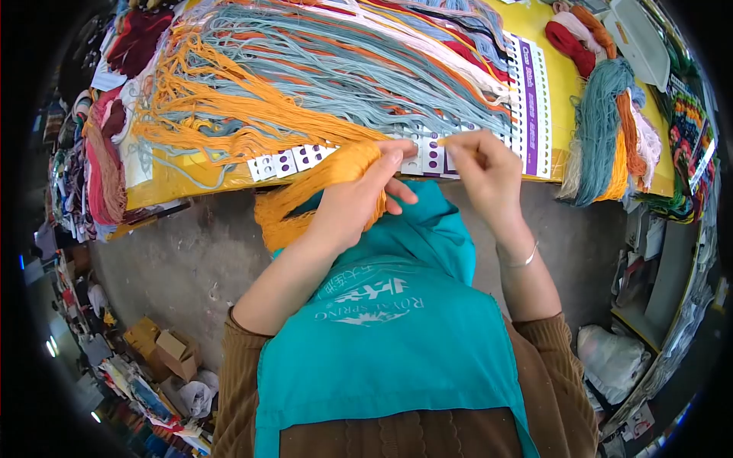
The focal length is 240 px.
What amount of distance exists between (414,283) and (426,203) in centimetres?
22.5

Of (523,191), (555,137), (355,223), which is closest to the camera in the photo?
(355,223)

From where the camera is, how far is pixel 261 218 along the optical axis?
1.545 feet

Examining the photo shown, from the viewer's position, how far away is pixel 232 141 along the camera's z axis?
0.308 m

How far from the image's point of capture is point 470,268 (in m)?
0.438

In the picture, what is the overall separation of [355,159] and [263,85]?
19.9 cm

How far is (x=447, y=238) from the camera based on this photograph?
417 mm

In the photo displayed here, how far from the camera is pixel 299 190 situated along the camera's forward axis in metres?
0.301

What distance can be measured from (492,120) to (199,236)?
4.837ft

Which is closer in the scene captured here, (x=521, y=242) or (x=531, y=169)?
(x=521, y=242)

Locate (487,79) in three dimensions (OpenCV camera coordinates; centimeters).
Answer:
(15.5, -20.7, 26.4)

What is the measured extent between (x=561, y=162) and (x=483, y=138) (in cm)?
21.6

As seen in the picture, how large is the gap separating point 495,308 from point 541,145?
0.860ft

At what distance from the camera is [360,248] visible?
1.253 ft

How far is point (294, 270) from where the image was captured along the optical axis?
235mm

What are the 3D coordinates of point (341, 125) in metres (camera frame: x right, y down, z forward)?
(-0.051, -0.129, 0.287)

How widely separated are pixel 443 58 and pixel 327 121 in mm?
185

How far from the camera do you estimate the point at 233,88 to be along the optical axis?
0.876 feet

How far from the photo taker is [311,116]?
0.922 ft

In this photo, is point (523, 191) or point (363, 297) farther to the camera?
point (523, 191)

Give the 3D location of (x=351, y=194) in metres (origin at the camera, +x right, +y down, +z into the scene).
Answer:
(-0.026, -0.028, 0.218)

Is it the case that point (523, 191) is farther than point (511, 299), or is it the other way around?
point (523, 191)

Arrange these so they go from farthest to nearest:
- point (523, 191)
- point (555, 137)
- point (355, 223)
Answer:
point (523, 191) → point (555, 137) → point (355, 223)
